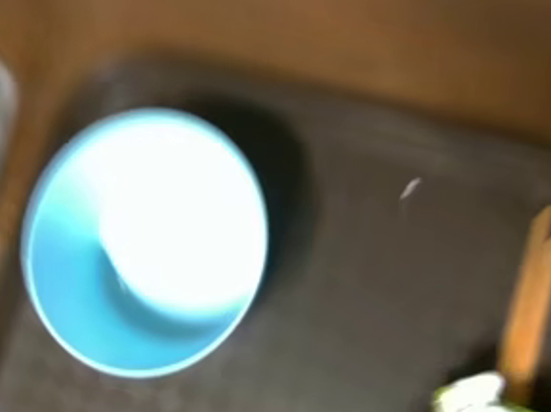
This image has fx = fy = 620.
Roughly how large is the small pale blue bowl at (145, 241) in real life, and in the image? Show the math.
Physical size ≈ 12.4 cm
Opposite edges: (144, 109), (144, 376)
Size in pixels = 376 - 109 = 267 px
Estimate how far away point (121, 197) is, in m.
0.321
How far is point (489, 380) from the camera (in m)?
0.271
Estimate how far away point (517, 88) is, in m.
0.309
